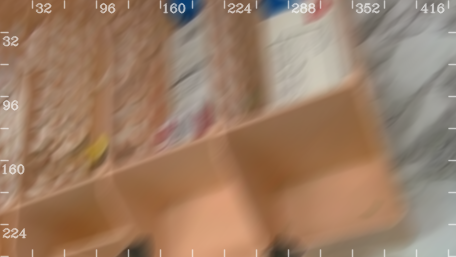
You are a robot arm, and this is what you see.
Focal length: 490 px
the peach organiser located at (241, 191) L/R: right
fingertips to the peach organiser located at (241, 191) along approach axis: 3.9 inches
